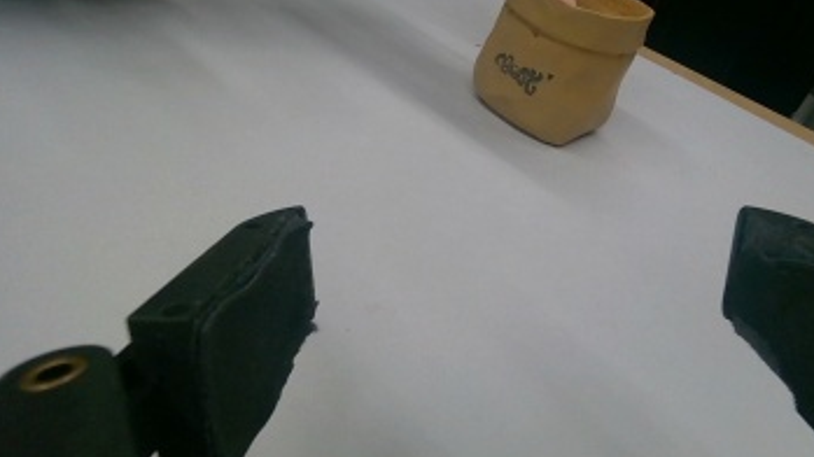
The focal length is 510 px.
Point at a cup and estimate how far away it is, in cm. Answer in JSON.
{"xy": [560, 59], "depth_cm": 25.9}
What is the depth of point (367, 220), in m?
0.208
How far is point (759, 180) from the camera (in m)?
0.316
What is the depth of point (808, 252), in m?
0.077
